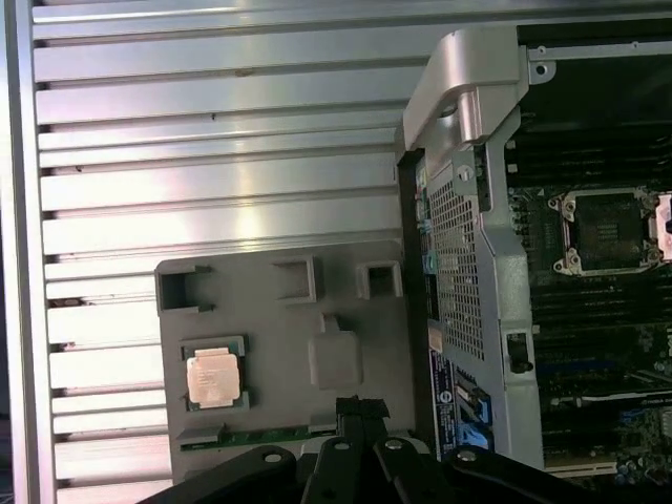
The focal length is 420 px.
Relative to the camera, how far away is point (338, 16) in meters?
0.38

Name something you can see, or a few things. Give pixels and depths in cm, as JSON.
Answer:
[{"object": "blue label", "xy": [476, 435], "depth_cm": 23.8}, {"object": "cpu socket", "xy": [604, 225], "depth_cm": 36.2}, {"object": "long thin green strip", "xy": [264, 435], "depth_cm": 35.4}, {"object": "grey holder", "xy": [275, 348], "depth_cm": 36.5}]

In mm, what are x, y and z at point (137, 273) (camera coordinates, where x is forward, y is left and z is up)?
(372, 179, -15)

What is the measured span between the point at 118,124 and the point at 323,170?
0.632 ft

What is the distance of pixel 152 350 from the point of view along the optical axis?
36.8cm

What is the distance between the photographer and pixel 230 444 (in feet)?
1.12

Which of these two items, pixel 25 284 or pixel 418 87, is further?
pixel 25 284

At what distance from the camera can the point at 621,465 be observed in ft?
1.16

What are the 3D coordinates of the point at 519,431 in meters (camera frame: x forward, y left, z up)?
(0.204, -0.091, -0.086)

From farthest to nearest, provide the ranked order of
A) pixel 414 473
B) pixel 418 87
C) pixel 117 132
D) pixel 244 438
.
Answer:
pixel 117 132
pixel 244 438
pixel 418 87
pixel 414 473

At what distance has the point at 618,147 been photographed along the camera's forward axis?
0.37 m

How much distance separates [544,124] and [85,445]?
0.49 meters

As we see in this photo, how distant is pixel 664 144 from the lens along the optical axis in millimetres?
361

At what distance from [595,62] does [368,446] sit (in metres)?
0.23

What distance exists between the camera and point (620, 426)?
35.5 cm

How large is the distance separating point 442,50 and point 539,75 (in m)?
0.05

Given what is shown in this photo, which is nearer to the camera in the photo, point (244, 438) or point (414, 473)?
point (414, 473)

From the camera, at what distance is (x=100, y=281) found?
1.215 feet
